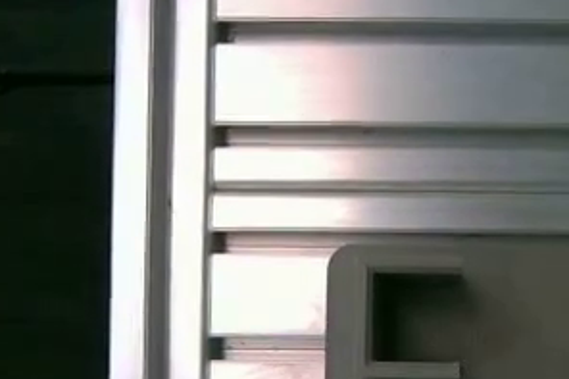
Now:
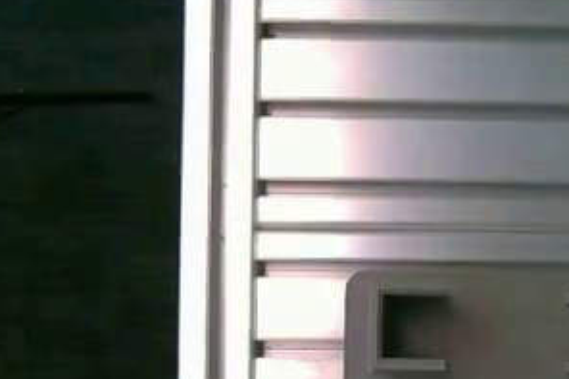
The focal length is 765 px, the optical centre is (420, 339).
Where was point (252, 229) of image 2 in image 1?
[206, 191]
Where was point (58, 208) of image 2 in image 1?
[51, 199]
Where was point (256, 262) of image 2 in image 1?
[212, 234]
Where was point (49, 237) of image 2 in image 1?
[41, 230]
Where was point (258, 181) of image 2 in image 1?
[214, 128]
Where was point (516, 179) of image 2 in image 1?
[555, 123]
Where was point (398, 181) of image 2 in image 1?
[399, 127]
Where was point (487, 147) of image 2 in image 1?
[516, 80]
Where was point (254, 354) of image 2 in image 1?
[208, 356]
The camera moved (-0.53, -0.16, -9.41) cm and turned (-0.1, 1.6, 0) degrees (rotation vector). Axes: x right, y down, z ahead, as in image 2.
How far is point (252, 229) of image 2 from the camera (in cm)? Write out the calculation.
Same point in image 1: (206, 191)
Lens distortion: small
Corrected for the turn = (206, 191) rotated by (0.1, -1.6, 0) degrees = (183, 188)
Disparity in x = 183 − 252 = -69 px
Pixels from centre = 183 − 420 = -237 px
Depth = (focal length × move right − pixels from centre × move ahead) ÷ disparity = (765 × (-0.53) − (-237) × (-9.41)) ÷ (-69) = (-405.45 − 2230.17) ÷ (-69) = -2635.62 ÷ (-69) = 38.2 cm
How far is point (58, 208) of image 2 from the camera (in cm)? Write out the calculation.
Same point in image 1: (51, 199)
Lens distortion: small
Corrected for the turn = (51, 199) rotated by (0.1, -1.6, 0) degrees = (24, 196)
Disparity in x = 24 − 58 = -34 px
Pixels from centre = 24 − 420 = -396 px
Depth = (focal length × move right − pixels from centre × move ahead) ÷ disparity = (765 × (-0.53) − (-396) × (-9.41)) ÷ (-34) = (-405.45 − 3726.36) ÷ (-34) = -4131.81 ÷ (-34) = 121.5 cm
